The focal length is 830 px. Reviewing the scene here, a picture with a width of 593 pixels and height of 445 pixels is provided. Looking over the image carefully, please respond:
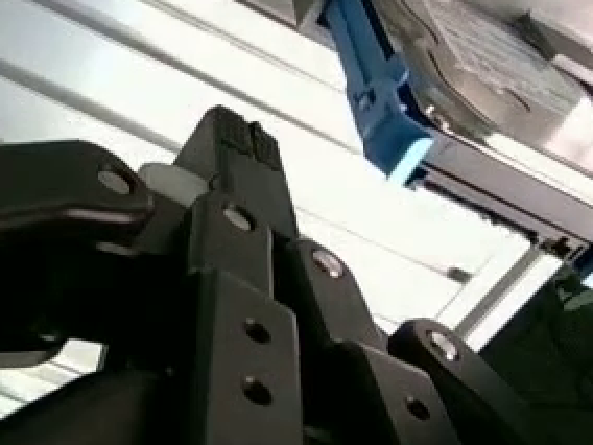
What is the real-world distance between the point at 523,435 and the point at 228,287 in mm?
43

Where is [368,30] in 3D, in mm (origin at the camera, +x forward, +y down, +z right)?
(272, -62, 23)

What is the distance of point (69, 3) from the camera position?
0.346 metres

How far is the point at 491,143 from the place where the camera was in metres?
0.226

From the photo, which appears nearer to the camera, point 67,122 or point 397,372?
point 397,372

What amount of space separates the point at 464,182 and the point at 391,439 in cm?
14.7

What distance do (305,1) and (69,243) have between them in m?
0.232

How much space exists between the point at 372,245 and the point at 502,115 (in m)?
0.194

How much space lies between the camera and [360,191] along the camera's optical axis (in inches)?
16.28

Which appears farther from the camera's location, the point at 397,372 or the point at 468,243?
the point at 468,243

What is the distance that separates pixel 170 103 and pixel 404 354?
275 millimetres

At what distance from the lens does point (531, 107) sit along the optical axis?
0.873ft

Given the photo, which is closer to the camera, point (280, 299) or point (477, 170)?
point (280, 299)

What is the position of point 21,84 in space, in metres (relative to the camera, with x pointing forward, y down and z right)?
(0.365, -0.063, -0.125)

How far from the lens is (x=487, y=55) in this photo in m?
0.289

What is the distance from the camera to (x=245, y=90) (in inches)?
14.84

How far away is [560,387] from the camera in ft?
5.376

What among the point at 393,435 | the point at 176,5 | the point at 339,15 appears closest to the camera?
the point at 393,435

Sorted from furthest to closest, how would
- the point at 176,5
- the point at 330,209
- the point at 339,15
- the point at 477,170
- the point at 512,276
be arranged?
1. the point at 512,276
2. the point at 330,209
3. the point at 176,5
4. the point at 339,15
5. the point at 477,170

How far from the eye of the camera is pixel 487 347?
1580 millimetres

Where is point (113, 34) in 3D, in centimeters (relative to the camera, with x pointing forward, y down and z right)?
(35.6, -8.3, -8.0)

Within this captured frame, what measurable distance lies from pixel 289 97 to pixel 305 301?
0.269 m

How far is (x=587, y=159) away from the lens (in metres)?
0.251
